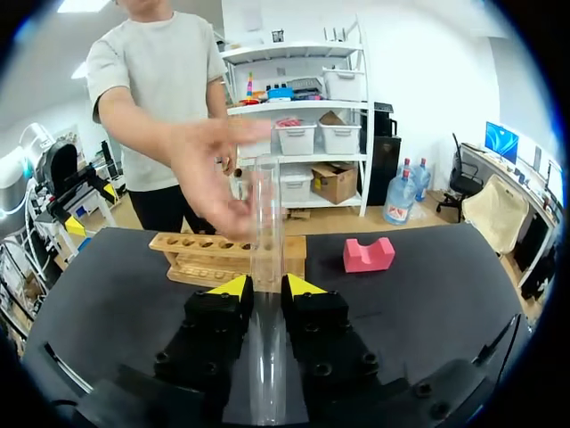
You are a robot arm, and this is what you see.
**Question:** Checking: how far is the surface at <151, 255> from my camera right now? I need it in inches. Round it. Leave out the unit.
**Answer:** 14

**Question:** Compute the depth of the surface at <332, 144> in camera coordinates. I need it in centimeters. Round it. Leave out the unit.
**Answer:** 130

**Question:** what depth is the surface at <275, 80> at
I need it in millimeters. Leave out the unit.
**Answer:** 1480

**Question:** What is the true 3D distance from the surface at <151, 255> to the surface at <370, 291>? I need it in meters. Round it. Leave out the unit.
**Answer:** 0.44

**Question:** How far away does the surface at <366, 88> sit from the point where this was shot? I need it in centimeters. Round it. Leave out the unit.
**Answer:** 103

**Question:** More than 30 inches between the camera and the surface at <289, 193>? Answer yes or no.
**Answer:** Yes

